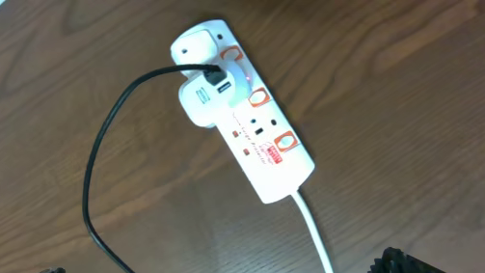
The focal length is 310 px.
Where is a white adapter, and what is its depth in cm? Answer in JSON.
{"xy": [227, 100], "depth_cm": 29.6}
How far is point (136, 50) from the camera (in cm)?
38.2
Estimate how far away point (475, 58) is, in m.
0.30
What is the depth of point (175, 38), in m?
0.37
